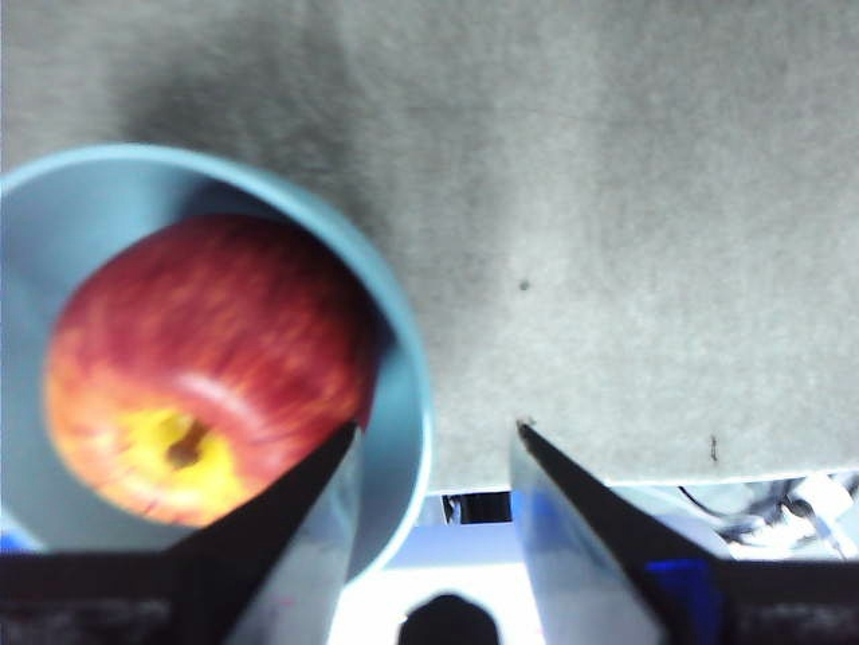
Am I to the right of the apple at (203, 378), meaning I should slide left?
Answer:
Yep
